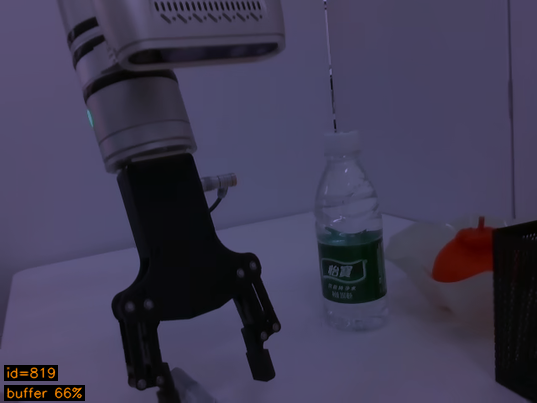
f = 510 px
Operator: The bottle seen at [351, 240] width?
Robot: about 57 millimeters
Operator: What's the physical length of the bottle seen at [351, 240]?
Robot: about 174 millimeters
